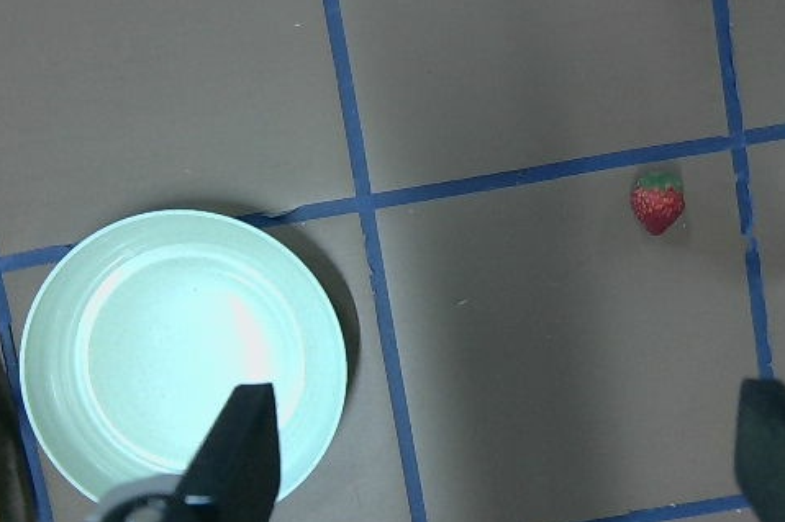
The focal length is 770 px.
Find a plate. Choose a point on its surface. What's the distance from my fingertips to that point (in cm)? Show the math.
Where the fingertips would meet: at (505, 400), depth ≈ 15.9 cm
Plate: at (181, 306), depth ≈ 46.3 cm
Forward = object depth − fingertip depth = 46.3 − 15.9 = 30.4 cm
Right of the fingertips ≈ -17.4 cm
Down from the fingertips ≈ 1.7 cm
Distance = √(forward² + right² + down²) = √(30.4² + (-17.4)² + 1.7²) = 35.1 cm
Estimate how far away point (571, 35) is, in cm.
46.2
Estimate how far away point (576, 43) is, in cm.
46.2
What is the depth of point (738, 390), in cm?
48.6
